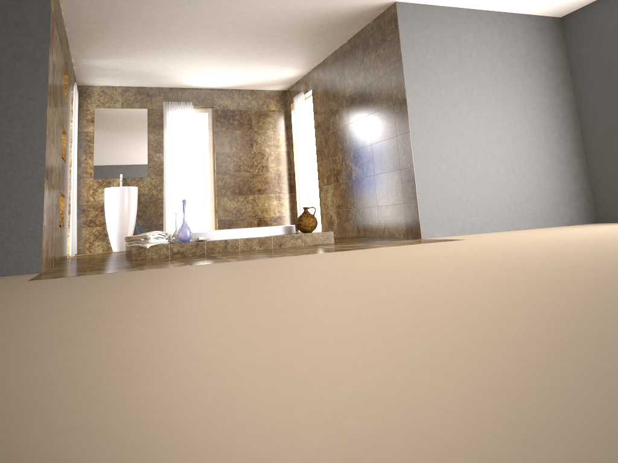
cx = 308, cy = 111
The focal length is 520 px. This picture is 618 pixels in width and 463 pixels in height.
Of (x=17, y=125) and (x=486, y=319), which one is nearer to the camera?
(x=486, y=319)

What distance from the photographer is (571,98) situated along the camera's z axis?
6.22 metres

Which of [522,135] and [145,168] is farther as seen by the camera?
[145,168]

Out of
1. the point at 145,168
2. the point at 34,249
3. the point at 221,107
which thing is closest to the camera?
the point at 34,249

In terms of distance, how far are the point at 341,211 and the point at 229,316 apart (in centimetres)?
547

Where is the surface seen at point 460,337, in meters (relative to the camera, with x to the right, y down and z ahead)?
(0.31, 0.46, 1.06)

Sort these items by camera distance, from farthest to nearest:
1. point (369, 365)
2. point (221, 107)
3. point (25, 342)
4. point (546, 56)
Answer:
1. point (221, 107)
2. point (546, 56)
3. point (25, 342)
4. point (369, 365)

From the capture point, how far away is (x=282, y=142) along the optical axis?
350 inches

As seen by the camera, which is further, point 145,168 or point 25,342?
point 145,168

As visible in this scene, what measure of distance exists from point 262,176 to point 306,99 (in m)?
1.46

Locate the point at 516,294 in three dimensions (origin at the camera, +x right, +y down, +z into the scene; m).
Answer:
(0.61, 0.54, 1.53)

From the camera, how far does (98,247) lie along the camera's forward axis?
7550 mm

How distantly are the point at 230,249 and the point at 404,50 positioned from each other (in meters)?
2.70

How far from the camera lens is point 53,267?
14.7ft

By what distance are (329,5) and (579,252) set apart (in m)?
3.67

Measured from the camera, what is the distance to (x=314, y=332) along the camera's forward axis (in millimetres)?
1204

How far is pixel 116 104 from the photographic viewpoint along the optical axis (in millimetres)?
8060

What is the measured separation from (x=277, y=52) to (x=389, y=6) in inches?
74.2

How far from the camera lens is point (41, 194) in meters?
4.04

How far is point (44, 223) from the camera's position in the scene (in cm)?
411

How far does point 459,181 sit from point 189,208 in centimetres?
440

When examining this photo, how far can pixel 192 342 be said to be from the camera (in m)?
1.19

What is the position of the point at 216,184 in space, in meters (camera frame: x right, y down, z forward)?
(-1.47, 1.16, 8.34)
